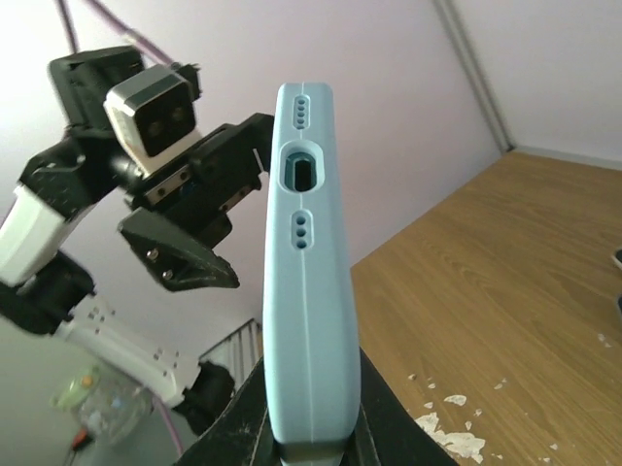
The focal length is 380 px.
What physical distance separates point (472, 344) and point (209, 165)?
0.429 m

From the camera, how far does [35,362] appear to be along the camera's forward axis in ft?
2.848

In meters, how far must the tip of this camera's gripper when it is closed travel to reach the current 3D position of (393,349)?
0.531

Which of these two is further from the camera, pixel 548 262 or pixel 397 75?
pixel 397 75

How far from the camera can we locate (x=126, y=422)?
2.724ft

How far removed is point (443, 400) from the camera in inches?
18.66

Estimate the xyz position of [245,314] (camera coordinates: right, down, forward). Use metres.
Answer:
(-0.160, 0.190, 0.909)

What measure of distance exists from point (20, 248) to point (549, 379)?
0.600 m

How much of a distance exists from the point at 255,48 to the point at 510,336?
2.129 ft

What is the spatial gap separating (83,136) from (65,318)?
287 mm

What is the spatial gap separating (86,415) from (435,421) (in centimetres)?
73.6

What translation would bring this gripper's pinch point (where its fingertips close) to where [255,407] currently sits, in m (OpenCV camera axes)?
(-0.010, -0.005, -0.034)

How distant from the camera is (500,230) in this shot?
2.149ft

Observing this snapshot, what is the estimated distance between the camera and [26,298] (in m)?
0.464

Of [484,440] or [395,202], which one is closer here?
[484,440]

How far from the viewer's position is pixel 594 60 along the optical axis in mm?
552

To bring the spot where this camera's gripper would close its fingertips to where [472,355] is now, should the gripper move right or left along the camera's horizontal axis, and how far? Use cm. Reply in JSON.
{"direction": "right", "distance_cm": 21.1}

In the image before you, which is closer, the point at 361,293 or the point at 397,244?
the point at 361,293

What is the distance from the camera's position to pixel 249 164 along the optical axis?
0.980 feet

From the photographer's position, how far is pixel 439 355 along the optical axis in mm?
529

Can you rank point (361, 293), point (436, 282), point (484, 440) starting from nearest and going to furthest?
point (484, 440)
point (436, 282)
point (361, 293)

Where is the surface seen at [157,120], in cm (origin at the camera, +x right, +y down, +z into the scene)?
(-9.2, -6.8, 22.6)

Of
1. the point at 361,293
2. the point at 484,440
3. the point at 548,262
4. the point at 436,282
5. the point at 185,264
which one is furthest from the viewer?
the point at 361,293

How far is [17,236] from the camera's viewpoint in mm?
398

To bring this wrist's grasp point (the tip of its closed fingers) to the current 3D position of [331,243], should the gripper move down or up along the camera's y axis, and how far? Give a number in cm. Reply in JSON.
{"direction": "up", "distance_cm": 3.2}

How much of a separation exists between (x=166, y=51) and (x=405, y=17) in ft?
1.532

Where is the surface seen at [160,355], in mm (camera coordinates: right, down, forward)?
(-217, 174, 542)
